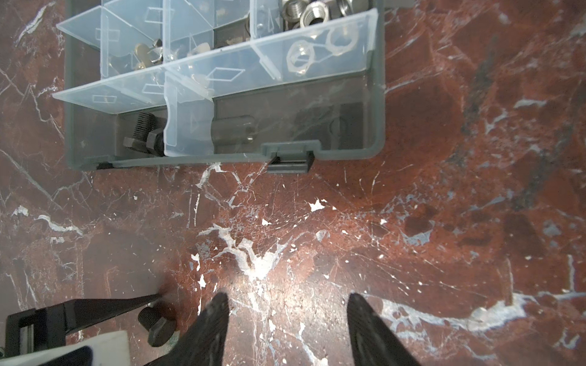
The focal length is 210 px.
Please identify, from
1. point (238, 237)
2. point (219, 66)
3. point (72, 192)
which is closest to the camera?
point (219, 66)

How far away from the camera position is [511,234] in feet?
0.452

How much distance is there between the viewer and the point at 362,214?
165 mm

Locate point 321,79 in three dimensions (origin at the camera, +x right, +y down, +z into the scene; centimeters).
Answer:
(2.3, -8.0, 17.3)

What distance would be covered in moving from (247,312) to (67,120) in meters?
0.257

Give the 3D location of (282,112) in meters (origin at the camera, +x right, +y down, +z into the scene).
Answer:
(-0.010, -0.059, 0.184)

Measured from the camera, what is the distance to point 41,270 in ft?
0.996

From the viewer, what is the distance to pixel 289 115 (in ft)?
0.598

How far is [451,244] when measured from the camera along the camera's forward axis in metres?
0.147

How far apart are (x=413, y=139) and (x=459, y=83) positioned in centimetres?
4.3

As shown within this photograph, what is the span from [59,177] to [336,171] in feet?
1.299

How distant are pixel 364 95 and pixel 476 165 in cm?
8.7

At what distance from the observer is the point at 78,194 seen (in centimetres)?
27.5

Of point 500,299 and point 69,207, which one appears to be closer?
point 500,299

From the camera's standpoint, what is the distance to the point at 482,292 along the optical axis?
142 mm

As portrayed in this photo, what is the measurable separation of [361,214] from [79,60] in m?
0.320

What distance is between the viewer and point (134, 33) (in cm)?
19.9

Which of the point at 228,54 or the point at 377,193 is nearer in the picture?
the point at 228,54

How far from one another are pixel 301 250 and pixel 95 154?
0.247 m

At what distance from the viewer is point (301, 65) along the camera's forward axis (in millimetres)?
151

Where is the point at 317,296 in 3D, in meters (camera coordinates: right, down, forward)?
(0.020, 0.090, 0.175)

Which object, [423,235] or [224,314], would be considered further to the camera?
[423,235]

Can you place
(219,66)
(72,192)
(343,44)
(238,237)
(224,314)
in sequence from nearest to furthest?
(224,314)
(343,44)
(219,66)
(238,237)
(72,192)
